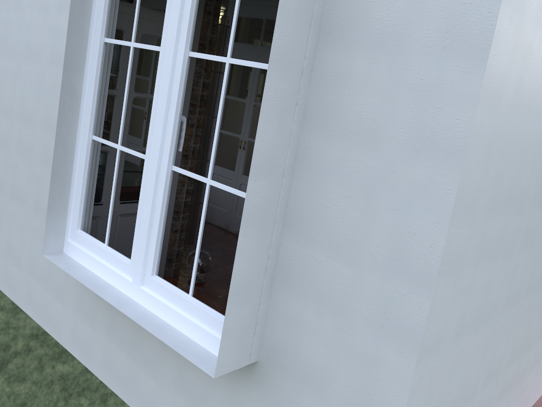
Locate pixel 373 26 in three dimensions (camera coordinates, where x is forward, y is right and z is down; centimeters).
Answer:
(197, 38, -66)

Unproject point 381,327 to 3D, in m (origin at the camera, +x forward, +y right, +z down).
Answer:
(2.02, 0.41, 0.45)

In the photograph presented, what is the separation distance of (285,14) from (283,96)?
1.01 feet

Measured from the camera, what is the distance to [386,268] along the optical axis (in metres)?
2.00

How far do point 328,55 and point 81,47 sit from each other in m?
1.58

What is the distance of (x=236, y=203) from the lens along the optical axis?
21.6 ft

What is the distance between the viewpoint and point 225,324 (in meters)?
2.21

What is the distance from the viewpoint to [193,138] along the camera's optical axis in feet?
15.5

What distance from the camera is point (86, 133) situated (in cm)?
309

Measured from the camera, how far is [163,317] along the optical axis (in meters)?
2.67

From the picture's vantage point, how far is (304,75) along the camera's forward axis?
214cm

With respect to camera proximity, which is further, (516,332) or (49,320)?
(49,320)

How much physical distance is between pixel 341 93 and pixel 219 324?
1135 millimetres

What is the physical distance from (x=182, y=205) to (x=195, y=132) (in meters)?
0.67

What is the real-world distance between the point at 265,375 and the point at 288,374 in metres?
0.13

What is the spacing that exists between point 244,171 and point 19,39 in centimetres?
311

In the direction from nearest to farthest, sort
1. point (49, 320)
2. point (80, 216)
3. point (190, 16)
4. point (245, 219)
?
point (245, 219) → point (190, 16) → point (80, 216) → point (49, 320)

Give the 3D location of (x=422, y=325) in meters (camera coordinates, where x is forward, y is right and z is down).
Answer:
(1.91, 0.53, 0.43)

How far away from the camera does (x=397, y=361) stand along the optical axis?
6.52ft

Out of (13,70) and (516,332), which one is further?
(13,70)

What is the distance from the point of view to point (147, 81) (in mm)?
4262

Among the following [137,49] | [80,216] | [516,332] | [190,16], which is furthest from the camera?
[137,49]

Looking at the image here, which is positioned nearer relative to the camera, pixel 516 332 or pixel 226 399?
pixel 226 399
